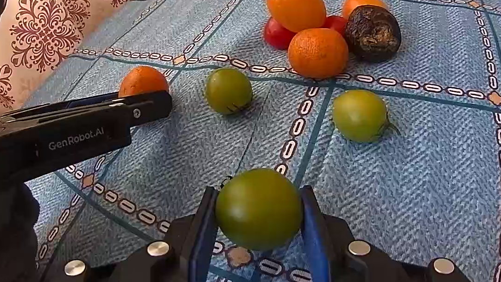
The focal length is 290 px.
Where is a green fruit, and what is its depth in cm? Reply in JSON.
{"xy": [260, 205], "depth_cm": 10.0}
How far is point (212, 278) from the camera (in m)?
0.120
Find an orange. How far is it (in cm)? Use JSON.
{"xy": [296, 4], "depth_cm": 18.0}
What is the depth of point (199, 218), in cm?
9.4
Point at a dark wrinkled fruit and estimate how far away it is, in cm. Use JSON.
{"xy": [373, 29], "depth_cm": 17.0}
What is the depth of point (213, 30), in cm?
26.4
